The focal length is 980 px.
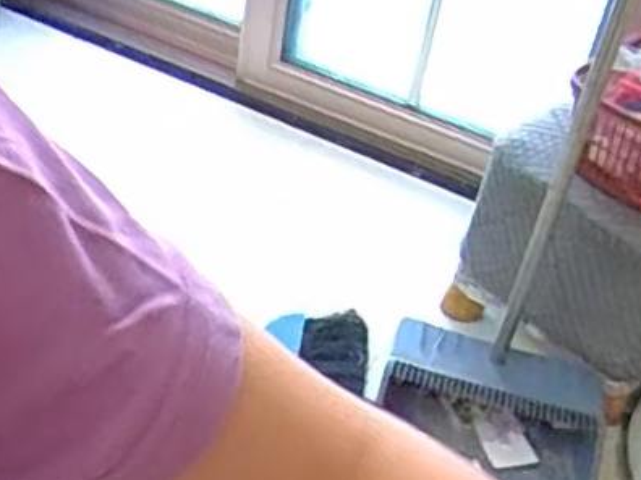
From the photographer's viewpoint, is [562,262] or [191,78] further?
[191,78]

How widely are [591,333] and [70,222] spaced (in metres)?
1.06

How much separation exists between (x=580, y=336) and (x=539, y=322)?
6.2 centimetres

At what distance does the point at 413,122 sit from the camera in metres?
1.62

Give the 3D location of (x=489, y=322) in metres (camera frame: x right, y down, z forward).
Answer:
(0.224, 0.109, 1.327)

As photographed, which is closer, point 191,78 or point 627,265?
point 627,265

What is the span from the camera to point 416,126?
1613 millimetres

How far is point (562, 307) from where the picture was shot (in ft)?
3.99

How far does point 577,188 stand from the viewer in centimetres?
117.3

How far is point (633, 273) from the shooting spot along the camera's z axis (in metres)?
1.13

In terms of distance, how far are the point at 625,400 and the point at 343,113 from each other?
68.9 cm

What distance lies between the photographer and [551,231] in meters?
1.16

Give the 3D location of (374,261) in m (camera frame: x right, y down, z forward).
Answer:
(0.095, 0.037, 1.745)

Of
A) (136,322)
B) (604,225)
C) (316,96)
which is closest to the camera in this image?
(136,322)

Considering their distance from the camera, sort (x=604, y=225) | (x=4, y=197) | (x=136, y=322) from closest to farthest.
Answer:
(x=4, y=197) < (x=136, y=322) < (x=604, y=225)

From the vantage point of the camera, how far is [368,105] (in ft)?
5.41

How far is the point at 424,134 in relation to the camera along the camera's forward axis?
5.315ft

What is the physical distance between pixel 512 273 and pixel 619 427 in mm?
220

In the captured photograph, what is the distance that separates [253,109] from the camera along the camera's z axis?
1642 millimetres

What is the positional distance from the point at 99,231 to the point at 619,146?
3.240ft

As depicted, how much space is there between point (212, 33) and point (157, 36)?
12.7 cm

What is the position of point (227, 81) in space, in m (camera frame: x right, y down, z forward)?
(-0.165, -0.281, 1.720)

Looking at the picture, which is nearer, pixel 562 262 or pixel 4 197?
pixel 4 197
